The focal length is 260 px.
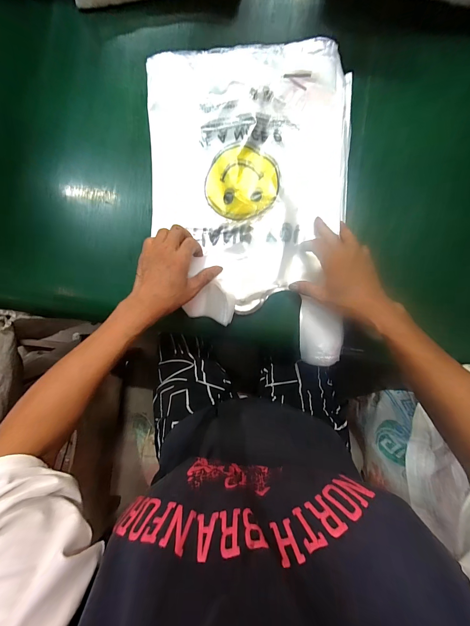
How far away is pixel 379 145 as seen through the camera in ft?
1.417

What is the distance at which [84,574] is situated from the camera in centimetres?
20.2

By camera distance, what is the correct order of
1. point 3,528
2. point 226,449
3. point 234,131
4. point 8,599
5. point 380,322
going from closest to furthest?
point 8,599 → point 3,528 → point 380,322 → point 226,449 → point 234,131

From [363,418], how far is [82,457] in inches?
32.01

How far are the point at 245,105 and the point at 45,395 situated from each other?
471mm

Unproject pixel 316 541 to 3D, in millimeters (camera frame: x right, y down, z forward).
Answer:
(64, 180, 206)

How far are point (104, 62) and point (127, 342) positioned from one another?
18.60 inches

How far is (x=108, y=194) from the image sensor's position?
1.433ft

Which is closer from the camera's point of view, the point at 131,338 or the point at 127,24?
the point at 131,338

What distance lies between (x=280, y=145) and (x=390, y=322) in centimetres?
31.3

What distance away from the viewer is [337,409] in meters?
0.502

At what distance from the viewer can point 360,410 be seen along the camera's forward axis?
0.673 m

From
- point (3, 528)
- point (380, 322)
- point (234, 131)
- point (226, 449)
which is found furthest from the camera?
point (234, 131)

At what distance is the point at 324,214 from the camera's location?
41.3 centimetres

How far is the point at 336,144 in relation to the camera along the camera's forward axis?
411mm

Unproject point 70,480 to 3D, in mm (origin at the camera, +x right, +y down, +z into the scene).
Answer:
(-166, 169, 263)

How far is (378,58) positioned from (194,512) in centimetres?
66.0

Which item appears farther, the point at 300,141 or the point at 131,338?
the point at 300,141

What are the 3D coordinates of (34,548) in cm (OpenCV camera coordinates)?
(-15.9, 18.7, 20.7)

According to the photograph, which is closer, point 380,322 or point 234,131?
point 380,322

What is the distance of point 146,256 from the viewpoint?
364 millimetres

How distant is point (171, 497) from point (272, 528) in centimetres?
9.6

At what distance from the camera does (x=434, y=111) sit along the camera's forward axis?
426 mm
